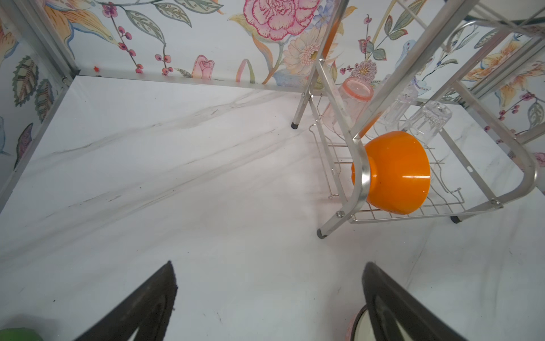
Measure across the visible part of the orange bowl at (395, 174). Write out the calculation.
Actual size: about 10.9 cm
Edges: (396, 131), (400, 214)
Apparent size = sqrt((400 - 396)^2 + (214 - 131)^2) = 83 px
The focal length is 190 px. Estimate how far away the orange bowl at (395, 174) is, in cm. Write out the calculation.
Depth = focal length * actual size / apparent size = 190 * 10.9 / 83 = 25.0 cm
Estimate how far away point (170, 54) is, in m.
0.435
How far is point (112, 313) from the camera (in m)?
0.065
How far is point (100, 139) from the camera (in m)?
0.326
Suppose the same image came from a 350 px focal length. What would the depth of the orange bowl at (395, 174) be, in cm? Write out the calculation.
Depth = focal length * actual size / apparent size = 350 * 10.9 / 83 = 46.0 cm
